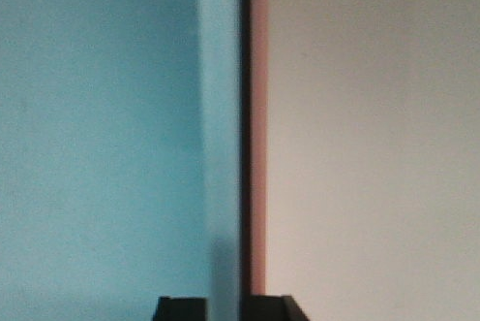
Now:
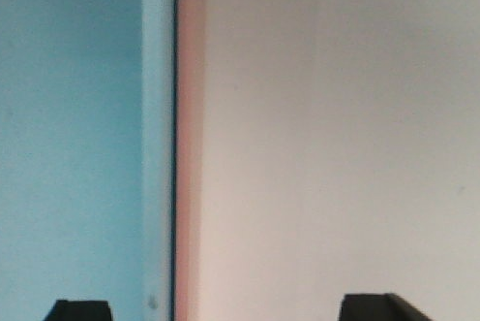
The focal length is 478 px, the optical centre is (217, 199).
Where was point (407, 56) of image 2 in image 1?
out of view
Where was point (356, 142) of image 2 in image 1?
[448, 107]
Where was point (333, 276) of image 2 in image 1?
[419, 257]
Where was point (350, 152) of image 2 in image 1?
[441, 119]
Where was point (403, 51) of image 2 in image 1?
out of view
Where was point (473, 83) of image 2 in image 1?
out of view
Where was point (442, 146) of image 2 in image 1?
out of view
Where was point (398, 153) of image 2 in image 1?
out of view
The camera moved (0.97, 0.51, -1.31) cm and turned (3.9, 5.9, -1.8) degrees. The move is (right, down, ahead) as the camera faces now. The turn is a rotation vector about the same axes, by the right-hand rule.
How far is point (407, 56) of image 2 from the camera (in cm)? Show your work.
Same point in image 1: out of view, so can't triangulate
Estimated depth ≈ 20.4 cm
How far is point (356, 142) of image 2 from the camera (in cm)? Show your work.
Same point in image 1: (448, 107)
Lens distortion: small
Corrected for the turn = (448, 107) rotated by (-3.9, -5.9, 1.8) degrees = (390, 150)
Parallax in x = 390 − 356 = 34 px
Pixels from centre = 390 − 217 = 173 px
Depth = (focal length × move right − pixels from centre × move ahead) ÷ parallax = (478 × 0.97 − 173 × (-1.31)) ÷ 34 = (463.66 − (-226.63)) ÷ 34 = 690.29 ÷ 34 = 20.3 cm
